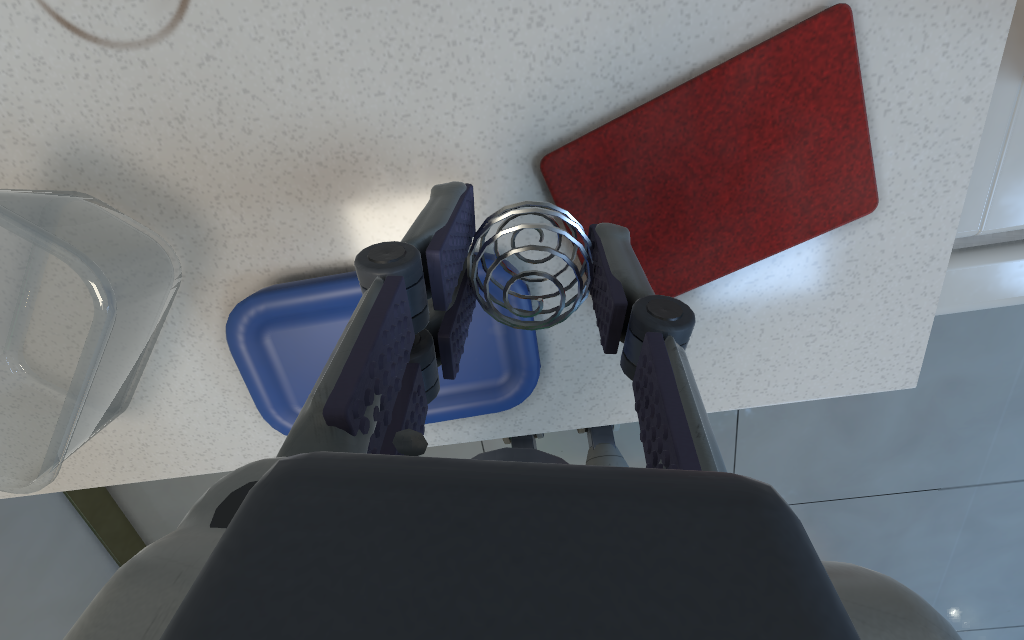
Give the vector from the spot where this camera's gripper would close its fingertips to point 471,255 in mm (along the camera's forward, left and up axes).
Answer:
(0, 19, 5)

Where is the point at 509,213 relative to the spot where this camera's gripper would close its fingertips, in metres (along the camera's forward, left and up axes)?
(-0.009, 0.007, 0.016)

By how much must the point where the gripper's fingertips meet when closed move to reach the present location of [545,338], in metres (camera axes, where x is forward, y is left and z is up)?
(0.115, -0.015, -0.027)

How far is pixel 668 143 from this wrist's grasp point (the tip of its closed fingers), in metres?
0.12

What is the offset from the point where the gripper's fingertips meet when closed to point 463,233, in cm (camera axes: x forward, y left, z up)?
(-0.8, 2.1, 1.0)

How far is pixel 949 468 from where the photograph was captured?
1429mm

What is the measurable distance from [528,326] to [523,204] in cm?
3.9

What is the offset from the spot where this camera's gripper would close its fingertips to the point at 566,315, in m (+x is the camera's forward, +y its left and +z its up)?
(0.000, -0.012, -0.015)

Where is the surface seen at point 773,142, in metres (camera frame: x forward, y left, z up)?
(0.196, -0.127, 0.086)

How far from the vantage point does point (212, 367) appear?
25.7 centimetres

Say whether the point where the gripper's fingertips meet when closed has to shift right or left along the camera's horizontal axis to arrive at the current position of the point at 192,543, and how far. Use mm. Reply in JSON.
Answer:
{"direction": "left", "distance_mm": 38}

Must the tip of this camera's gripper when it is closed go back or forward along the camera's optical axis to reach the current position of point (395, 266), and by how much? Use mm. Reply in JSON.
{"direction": "back", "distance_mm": 43}

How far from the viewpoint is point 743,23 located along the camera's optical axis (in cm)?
18.5

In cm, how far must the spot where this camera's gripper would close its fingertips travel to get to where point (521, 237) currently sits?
9.7

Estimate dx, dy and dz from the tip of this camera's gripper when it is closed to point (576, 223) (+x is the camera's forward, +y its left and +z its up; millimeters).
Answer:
(-7, -14, 14)

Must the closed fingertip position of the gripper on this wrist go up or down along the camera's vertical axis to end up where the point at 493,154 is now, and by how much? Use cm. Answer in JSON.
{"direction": "up", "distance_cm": 6.9}

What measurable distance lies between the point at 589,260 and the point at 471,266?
39 mm

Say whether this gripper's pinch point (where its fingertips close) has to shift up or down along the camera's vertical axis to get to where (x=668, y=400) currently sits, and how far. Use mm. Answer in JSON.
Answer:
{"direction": "down", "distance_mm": 31}

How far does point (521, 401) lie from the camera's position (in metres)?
0.24

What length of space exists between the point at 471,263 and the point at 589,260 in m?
0.04
